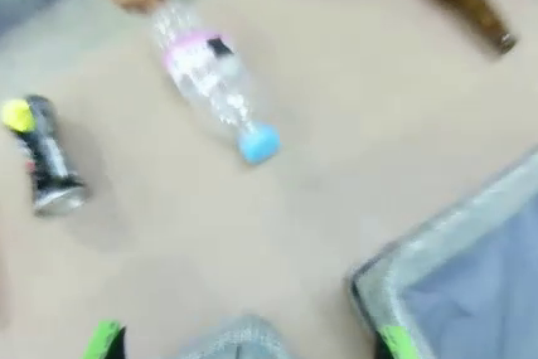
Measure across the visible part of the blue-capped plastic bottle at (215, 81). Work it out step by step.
True size: about 6.0 cm
Edge pixels: (187, 99), (242, 65)
Size in the image = sqrt((242 - 187)^2 + (99 - 65)^2) = 65 px
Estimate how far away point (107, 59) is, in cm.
43.2
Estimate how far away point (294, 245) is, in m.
0.374
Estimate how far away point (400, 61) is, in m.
0.394
